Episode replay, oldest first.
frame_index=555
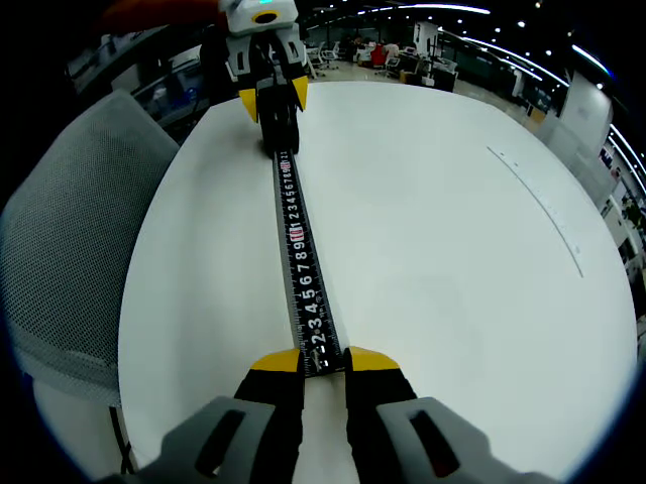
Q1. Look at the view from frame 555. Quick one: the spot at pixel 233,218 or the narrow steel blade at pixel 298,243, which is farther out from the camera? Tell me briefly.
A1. The farther one is the spot at pixel 233,218.

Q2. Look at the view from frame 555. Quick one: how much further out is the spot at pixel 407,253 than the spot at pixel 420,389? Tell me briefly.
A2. The spot at pixel 407,253 sits 0.058 meters further back.

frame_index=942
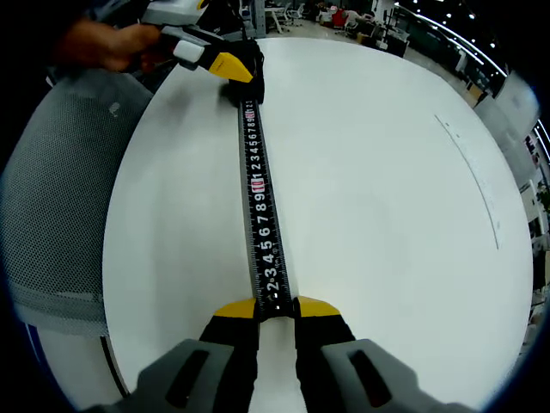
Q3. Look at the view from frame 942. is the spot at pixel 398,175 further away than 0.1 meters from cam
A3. Yep.

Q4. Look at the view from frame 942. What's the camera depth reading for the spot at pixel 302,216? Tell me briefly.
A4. 0.152 meters, roughly.

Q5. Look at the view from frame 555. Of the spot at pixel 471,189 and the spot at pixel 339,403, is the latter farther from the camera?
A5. Nope.

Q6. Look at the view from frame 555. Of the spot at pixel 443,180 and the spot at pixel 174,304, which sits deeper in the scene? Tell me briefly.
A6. The spot at pixel 443,180 lies farther out.

